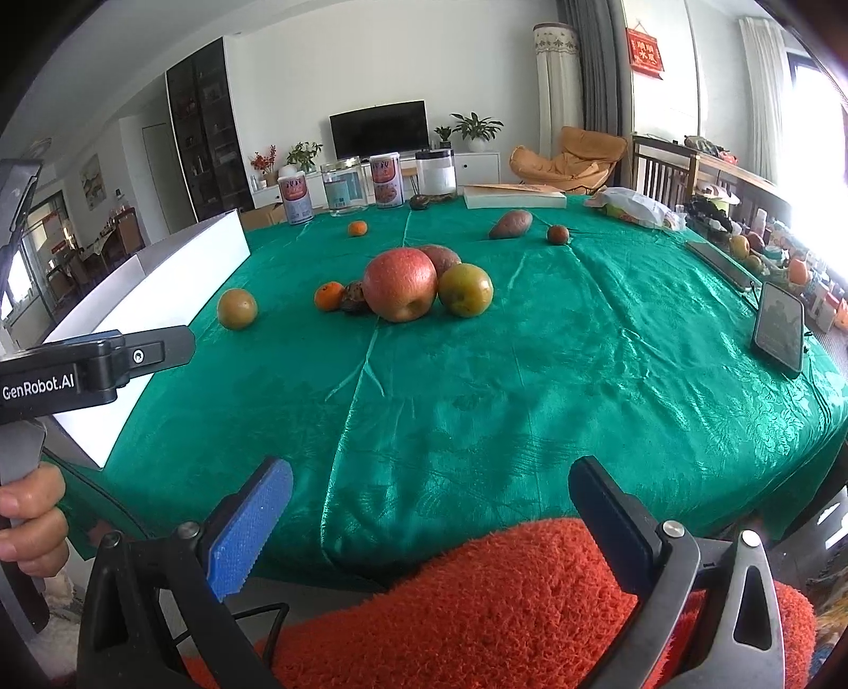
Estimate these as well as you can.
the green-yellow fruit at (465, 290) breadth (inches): 2
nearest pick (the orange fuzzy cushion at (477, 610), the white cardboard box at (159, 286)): orange fuzzy cushion
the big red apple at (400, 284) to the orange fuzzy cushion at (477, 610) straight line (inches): 9
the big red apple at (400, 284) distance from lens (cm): 27
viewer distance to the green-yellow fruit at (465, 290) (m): 0.27
